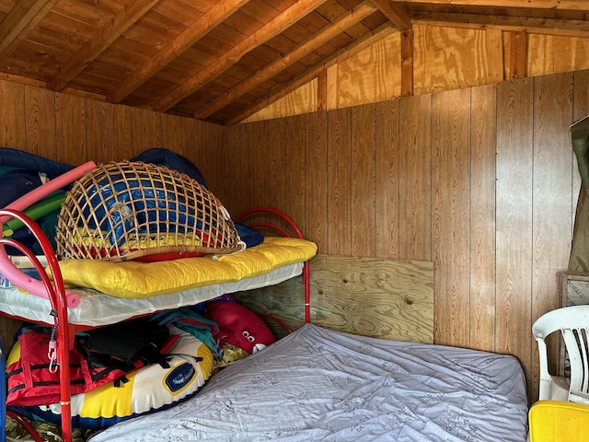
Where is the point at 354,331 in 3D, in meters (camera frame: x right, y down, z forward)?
(0.42, 0.78, 2.75)

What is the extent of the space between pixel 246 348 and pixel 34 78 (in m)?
2.08

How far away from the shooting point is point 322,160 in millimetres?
2900

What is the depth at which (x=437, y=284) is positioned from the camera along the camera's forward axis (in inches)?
96.5

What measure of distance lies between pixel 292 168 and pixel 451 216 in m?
1.24

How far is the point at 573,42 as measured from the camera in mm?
2082

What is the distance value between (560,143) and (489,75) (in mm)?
589

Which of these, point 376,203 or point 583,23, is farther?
point 376,203

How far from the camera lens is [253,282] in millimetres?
2201

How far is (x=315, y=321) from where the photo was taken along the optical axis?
2.94 m

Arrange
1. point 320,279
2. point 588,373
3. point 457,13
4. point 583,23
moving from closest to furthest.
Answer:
point 588,373 → point 583,23 → point 457,13 → point 320,279

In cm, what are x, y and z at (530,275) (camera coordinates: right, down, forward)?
(131, 30, 217)

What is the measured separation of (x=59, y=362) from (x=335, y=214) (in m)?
1.96

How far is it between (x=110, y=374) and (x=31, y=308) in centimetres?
41

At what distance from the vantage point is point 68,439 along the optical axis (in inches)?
51.3

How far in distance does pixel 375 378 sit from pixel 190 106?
239 cm

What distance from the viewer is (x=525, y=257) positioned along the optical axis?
2182 millimetres

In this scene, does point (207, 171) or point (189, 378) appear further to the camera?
point (207, 171)

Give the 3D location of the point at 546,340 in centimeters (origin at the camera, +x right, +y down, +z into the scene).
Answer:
(134, 63, 208)

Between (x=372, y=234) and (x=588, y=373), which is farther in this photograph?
(x=372, y=234)

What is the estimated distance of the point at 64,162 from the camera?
2367mm

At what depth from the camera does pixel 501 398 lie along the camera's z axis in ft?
5.85

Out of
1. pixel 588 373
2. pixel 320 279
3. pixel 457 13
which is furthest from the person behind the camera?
pixel 320 279
